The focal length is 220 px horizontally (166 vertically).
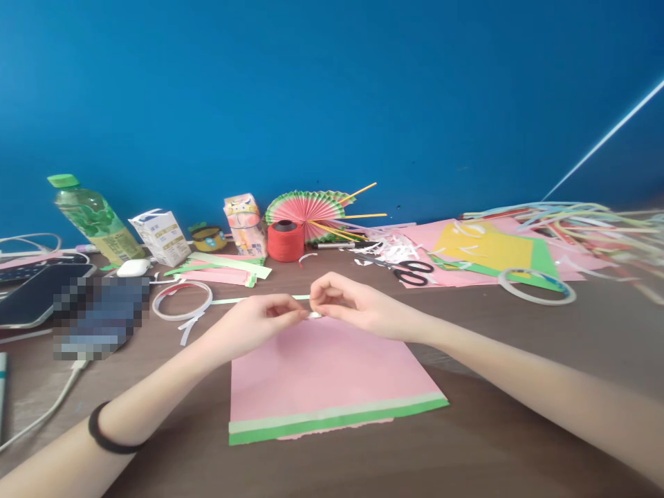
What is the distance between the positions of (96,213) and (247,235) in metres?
0.24

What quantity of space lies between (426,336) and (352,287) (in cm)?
8.1

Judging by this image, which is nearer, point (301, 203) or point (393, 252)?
point (301, 203)

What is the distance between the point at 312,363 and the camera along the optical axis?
250mm

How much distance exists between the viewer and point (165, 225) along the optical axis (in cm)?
31.7

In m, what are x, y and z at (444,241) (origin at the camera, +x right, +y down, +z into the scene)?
(0.221, -0.020, 0.515)

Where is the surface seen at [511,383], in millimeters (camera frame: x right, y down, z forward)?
(148, 153, 226)

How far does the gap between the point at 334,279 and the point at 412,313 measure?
8.1 cm

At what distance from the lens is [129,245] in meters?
0.34

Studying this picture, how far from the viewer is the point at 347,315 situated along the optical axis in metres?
0.23

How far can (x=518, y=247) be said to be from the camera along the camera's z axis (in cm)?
51.7

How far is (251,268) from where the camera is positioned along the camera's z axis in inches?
14.60

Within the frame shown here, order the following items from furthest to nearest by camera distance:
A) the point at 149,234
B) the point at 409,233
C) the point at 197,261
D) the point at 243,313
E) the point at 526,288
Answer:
the point at 409,233
the point at 526,288
the point at 197,261
the point at 149,234
the point at 243,313

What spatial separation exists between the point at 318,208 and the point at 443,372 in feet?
1.09

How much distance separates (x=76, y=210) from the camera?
0.25 meters

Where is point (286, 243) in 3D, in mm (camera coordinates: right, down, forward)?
(-80, -13, 379)

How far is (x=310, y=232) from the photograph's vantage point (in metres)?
0.45

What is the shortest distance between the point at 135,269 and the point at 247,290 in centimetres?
21.3

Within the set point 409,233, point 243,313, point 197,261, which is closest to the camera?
point 243,313

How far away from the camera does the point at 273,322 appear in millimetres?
207

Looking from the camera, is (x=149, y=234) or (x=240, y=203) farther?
(x=240, y=203)

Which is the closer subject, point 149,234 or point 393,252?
point 149,234

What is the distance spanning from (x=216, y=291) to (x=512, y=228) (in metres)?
0.63
